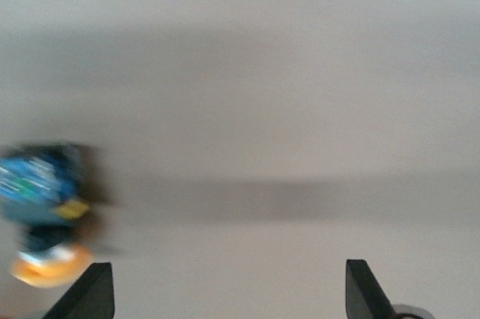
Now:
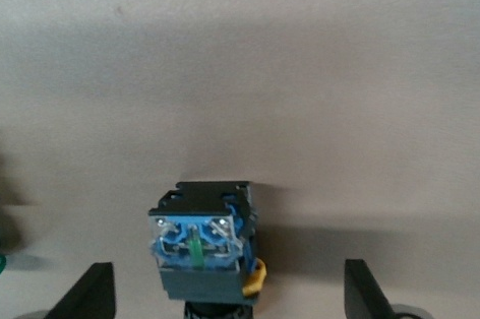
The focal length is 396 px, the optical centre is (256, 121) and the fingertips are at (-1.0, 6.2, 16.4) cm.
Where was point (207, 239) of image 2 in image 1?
[34, 180]
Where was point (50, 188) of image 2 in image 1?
out of view
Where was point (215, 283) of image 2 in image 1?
[40, 211]
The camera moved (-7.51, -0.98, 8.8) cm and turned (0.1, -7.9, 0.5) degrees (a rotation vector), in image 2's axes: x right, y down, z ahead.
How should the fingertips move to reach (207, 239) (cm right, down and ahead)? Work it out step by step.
In image 1: (34, 180)
Lens distortion: small
With the camera's turn undone = (34, 180) rotated by (-0.1, 7.9, -0.5) degrees = (101, 179)
Shift in x = 101 − 207 = -106 px
Pixels from centre = 101 − 256 = -155 px
Depth = (focal length × move right − pixels from centre × move ahead) / shift = (396 × (-7.51) − (-155) × 8.8) / (-106) = (-2973.96 − (-1364)) / (-106) = -1609.96 / (-106) = 15.2 cm
Right of the camera = (x − centre x) × depth / focal length = (207 − 256) × 15.2 / 396 = -1.9 cm
Down from the camera = (y − centre y) × depth / focal length = (239 − 121) × 15.2 / 396 = 4.5 cm
Offset = (right, down, depth) − fingertips = (-1.9, 4.5, 15.2) − (-1.0, 6.2, 16.4) = (-0.9, -1.7, -1.2) cm
Is that point where the fingertips would close? maybe
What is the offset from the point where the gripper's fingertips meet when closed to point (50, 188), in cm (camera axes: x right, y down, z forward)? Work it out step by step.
In image 1: out of view, so can't triangulate
Estimated depth ≈ 18.4 cm
Right of the camera ≈ -9.7 cm
Down from the camera ≈ 3.2 cm
Offset = (right, down, depth) − fingertips = (-9.7, 3.2, 18.4) − (-1.0, 6.2, 16.4) = (-8.7, -3.0, 2.0) cm
Is that point where the fingertips would close? no
